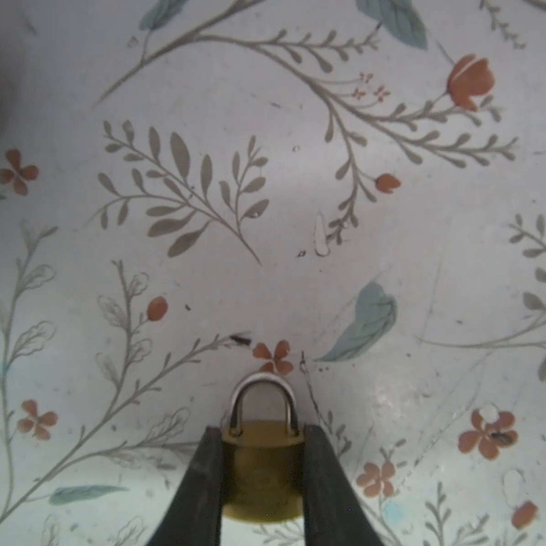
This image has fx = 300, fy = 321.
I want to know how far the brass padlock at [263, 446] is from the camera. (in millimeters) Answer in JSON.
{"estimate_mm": 79}
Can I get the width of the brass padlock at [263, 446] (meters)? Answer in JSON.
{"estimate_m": 0.021}
